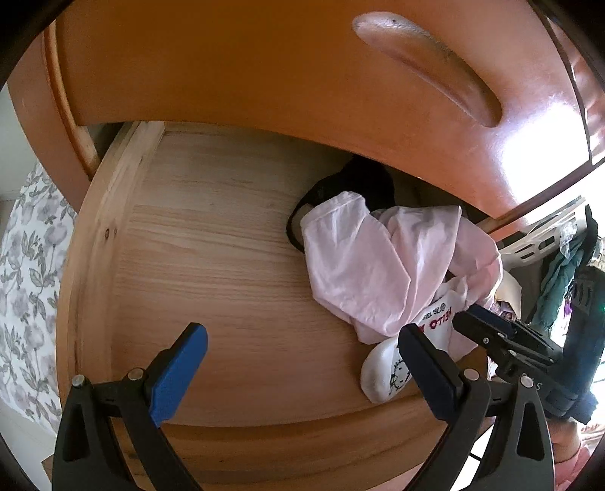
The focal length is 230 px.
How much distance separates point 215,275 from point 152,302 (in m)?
0.06

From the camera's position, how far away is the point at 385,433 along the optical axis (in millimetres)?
149

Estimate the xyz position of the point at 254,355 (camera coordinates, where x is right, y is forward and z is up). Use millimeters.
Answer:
(-36, 161, -73)

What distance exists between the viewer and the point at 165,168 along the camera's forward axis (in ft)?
0.59

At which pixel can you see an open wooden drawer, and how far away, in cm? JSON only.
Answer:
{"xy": [212, 264], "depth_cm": 17.2}

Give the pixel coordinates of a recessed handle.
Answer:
[427,64]

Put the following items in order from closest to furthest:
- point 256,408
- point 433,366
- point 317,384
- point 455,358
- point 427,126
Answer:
point 433,366 → point 427,126 → point 256,408 → point 317,384 → point 455,358

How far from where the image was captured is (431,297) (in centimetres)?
18.3

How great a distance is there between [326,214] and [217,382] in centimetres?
15.1

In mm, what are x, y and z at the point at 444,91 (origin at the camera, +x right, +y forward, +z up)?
(69, 73, 81)

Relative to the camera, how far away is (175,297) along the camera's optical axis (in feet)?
0.50

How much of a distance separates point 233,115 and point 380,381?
0.21 m

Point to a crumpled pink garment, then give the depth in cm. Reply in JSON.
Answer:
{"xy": [371, 261], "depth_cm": 17.4}

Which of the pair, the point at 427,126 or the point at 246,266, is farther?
the point at 246,266

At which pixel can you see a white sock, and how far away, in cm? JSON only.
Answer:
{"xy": [390, 372], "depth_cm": 17.0}

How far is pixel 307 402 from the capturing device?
0.16m

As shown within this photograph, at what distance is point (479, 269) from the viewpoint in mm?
191

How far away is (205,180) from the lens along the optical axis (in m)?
0.19

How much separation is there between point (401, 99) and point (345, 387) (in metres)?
0.21

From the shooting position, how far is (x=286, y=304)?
184 millimetres

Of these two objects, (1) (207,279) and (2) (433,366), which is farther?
(1) (207,279)
